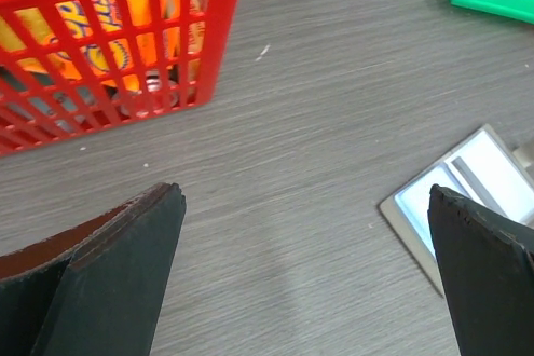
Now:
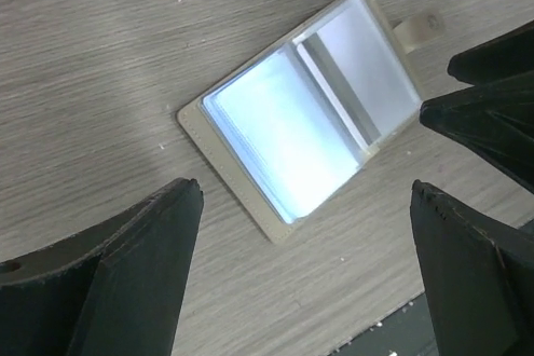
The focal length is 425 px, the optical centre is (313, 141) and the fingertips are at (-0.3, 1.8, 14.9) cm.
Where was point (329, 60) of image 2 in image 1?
[470, 173]
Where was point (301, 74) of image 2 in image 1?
[453, 182]
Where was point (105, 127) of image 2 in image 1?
[338, 213]
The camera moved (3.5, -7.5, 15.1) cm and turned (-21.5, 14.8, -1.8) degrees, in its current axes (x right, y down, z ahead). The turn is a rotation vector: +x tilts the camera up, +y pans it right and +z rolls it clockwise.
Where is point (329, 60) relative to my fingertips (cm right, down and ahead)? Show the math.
Same point in image 1: (470, 173)
Lens distortion: small
With the camera's turn undone = (470, 173) rotated by (21.5, -14.8, 1.8) degrees = (358, 15)
Shift in y = 15 - 60 = -45 px
Pixels from centre = 15 - 141 = -126 px
Depth = (focal length * move down - pixels from centre * move ahead) / shift = (425 * (-7.5) - (-126) * 15.1) / (-45) = (-3187.5 - (-1902.6)) / (-45) = -1284.9 / (-45) = 28.6 cm
Right of the camera = (x - centre x) * depth / focal length = (329 - 313) * 28.6 / 425 = 1.1 cm
Down from the camera = (y - centre y) * depth / focal length = (60 - 141) * 28.6 / 425 = -5.5 cm
Offset = (right, down, depth) - fingertips = (1.1, -5.5, 28.6) - (-0.3, 1.8, 14.9) = (1.4, -7.3, 13.7) cm
Would the fingertips close on that exact spot? no
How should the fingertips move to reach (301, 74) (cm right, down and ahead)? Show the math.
Same point in image 1: (453, 182)
Lens distortion: small
With the camera's turn undone = (453, 182) rotated by (21.5, -14.8, 1.8) degrees = (341, 23)
Shift in y = 23 - 74 = -51 px
Pixels from centre = 23 - 141 = -118 px
Depth = (focal length * move down - pixels from centre * move ahead) / shift = (425 * (-7.5) - (-118) * 15.1) / (-51) = (-3187.5 - (-1781.8)) / (-51) = -1405.7 / (-51) = 27.6 cm
Right of the camera = (x - centre x) * depth / focal length = (301 - 313) * 27.6 / 425 = -0.8 cm
Down from the camera = (y - centre y) * depth / focal length = (74 - 141) * 27.6 / 425 = -4.4 cm
Offset = (right, down, depth) - fingertips = (-0.8, -4.4, 27.6) - (-0.3, 1.8, 14.9) = (-0.5, -6.2, 12.7) cm
Would the fingertips close on that exact spot? no
